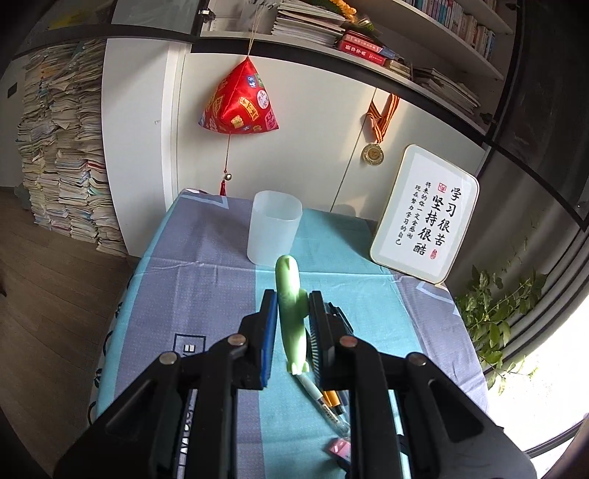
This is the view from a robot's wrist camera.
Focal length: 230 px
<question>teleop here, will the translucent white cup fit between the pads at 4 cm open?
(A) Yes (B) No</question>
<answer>(B) No</answer>
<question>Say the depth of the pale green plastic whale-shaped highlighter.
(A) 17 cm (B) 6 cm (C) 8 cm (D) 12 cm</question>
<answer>(D) 12 cm</answer>
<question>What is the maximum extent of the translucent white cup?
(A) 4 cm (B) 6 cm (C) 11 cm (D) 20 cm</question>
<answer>(C) 11 cm</answer>
